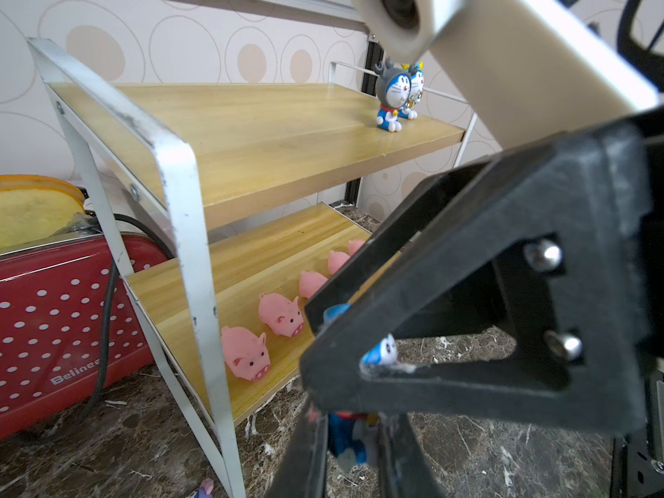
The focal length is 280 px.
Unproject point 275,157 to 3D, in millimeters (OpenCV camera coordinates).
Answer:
(-31, -48, 160)

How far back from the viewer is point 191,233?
11.1 centimetres

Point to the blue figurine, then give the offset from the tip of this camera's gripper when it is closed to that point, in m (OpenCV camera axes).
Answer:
(352, 447), offset (-0.001, 0.007, -0.009)

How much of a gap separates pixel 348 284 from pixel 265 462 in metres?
0.331

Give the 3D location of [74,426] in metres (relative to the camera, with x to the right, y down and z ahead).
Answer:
(-0.299, 0.194, 0.349)

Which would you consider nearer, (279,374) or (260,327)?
(279,374)

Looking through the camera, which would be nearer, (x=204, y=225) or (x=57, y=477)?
(x=204, y=225)

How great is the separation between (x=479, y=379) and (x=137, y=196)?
0.144 m

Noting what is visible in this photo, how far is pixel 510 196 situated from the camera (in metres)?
0.058

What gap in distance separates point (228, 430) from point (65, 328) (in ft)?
0.759

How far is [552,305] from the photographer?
6.2cm

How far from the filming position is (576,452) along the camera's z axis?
0.371 m

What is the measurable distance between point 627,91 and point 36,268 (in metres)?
0.411

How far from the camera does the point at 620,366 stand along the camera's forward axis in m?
0.057

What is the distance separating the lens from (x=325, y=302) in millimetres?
107

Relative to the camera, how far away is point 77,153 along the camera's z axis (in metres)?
0.237

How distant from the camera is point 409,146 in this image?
213 mm

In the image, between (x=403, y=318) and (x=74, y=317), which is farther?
(x=74, y=317)
